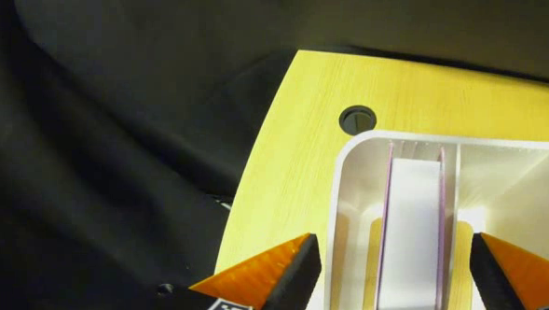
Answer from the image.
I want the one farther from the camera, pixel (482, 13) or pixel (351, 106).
Pixel (351, 106)

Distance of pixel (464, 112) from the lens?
359 mm

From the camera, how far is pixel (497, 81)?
357 mm

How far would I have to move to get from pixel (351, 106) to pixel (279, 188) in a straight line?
167 mm

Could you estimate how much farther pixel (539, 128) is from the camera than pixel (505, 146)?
129 mm

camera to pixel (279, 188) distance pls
395 mm

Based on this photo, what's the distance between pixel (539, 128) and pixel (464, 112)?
125 mm

